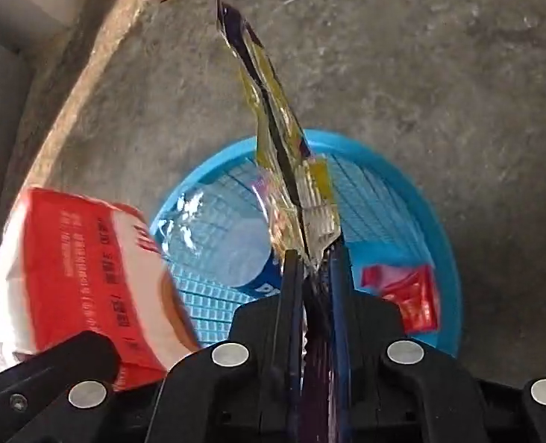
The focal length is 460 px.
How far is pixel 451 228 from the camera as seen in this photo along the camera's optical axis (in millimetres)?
454

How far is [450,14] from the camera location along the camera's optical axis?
0.512 m

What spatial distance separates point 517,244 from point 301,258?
0.375 m

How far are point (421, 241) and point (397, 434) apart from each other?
0.655 feet

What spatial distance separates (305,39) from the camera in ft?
2.039

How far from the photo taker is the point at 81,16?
1033mm

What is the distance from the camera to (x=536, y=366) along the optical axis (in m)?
0.376

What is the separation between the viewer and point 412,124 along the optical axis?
1.660ft

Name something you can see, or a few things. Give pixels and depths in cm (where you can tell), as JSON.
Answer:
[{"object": "clear bottle", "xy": [229, 253]}, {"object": "purple-and-yellow noodle wrapper", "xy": [274, 124], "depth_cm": 14.1}]

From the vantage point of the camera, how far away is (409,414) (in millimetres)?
75

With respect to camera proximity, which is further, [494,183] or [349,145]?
[494,183]

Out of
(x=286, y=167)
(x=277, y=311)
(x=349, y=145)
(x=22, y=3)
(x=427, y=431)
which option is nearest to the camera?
(x=427, y=431)

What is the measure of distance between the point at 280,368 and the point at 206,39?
29.11 inches

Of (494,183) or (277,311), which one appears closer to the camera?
(277,311)

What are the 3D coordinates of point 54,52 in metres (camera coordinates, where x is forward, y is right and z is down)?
(1.050, -0.588, -0.419)

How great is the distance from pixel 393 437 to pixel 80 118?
92.8 cm

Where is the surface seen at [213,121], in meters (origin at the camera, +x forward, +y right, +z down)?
(0.667, -0.089, -0.147)

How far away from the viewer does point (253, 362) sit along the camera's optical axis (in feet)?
0.282
